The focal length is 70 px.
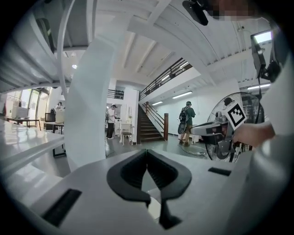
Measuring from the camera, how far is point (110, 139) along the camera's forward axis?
9.953ft

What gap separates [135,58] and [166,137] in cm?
696.0

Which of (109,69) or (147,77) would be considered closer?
(109,69)

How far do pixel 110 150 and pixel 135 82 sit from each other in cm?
733.8

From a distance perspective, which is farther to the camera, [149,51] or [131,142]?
[149,51]

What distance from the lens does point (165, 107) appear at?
5.295m

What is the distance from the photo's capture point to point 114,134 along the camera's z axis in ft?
13.936

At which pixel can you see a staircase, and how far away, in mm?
(149,128), 3813 mm

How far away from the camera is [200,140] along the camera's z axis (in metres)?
2.822

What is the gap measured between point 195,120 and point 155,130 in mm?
2251

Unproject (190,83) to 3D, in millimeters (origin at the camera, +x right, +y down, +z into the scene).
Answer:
(1830, -1379, 2468)

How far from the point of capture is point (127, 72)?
23.202 ft

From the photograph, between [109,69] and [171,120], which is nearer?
[109,69]

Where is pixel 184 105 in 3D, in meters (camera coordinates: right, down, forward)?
(2.345, -0.612, 3.924)

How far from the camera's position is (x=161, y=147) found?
236.2cm

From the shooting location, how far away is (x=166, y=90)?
3537 millimetres

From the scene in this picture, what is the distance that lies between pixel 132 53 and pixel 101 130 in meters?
6.992

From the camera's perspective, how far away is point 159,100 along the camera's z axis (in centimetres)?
537.6
